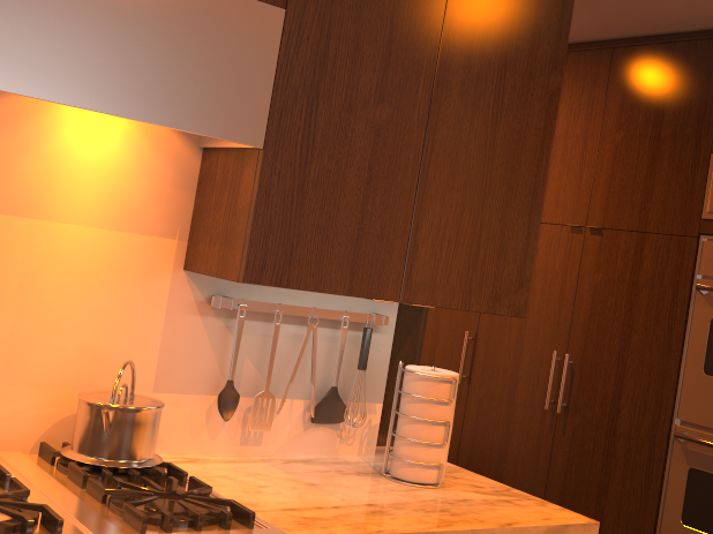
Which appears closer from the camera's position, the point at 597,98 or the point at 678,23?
the point at 678,23

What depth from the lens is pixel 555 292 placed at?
4.47m

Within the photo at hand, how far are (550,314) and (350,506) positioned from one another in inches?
92.6

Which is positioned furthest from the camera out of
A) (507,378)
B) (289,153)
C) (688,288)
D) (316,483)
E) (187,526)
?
(507,378)

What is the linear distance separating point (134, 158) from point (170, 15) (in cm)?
43

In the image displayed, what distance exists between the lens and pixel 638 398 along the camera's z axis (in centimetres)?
402

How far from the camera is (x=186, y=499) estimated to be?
2.08 metres

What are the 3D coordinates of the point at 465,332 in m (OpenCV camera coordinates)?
(0.53, 0.32, 4.93)

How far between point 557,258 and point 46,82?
9.47 ft

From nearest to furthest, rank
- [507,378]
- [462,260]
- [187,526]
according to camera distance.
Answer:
[187,526], [462,260], [507,378]

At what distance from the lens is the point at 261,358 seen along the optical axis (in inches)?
107

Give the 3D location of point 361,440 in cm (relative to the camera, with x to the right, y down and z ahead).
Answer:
(2, 49, 292)

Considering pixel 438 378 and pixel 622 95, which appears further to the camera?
pixel 622 95

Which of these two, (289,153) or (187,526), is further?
(289,153)

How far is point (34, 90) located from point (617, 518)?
9.65ft

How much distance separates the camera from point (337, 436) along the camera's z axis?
2869 millimetres

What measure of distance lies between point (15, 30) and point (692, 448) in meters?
2.85

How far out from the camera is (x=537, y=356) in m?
4.52

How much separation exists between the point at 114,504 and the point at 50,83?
2.71ft

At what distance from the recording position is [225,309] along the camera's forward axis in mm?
2637

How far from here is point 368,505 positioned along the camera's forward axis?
2.35 metres

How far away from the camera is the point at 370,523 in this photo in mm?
2204

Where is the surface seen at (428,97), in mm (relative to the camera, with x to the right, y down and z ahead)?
(181, -425, 2548)
